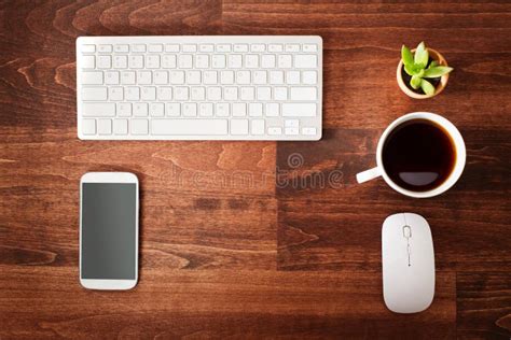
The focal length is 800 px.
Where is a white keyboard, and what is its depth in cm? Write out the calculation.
Pixel: (199, 87)
Edges: (77, 87), (320, 87)
Apparent size = 320 - 77 = 243 px
Actual size ~ 28.5 cm
Distance from the camera = focal length * actual size / apparent size = 800 * 28.5 / 243 = 93.8 cm
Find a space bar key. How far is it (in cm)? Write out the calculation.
Pixel: (189, 127)
Edges: (151, 127), (226, 127)
Apparent size = 226 - 151 = 75 px
Actual size ~ 8.8 cm
Distance from the camera = focal length * actual size / apparent size = 800 * 8.8 / 75 = 93.9 cm
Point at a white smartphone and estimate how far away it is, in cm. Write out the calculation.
Pixel: (109, 230)
Edges: (108, 288), (109, 172)
Apparent size = sqrt((109 - 108)**2 + (288 - 172)**2) = 116 px
Actual size ~ 13.6 cm
Distance from the camera = focal length * actual size / apparent size = 800 * 13.6 / 116 = 93.8 cm
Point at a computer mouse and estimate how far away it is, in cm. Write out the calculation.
Pixel: (408, 263)
Edges: (405, 213), (410, 312)
Apparent size = sqrt((410 - 405)**2 + (312 - 213)**2) = 99 px
Actual size ~ 11.3 cm
Distance from the camera = focal length * actual size / apparent size = 800 * 11.3 / 99 = 91.3 cm
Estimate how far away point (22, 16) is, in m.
0.96
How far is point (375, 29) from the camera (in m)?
0.94
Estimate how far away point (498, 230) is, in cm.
93.4
